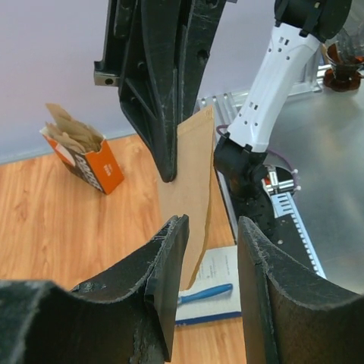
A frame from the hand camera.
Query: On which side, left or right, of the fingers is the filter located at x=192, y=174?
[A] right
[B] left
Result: [B] left
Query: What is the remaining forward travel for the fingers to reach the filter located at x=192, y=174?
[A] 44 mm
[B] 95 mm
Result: [A] 44 mm
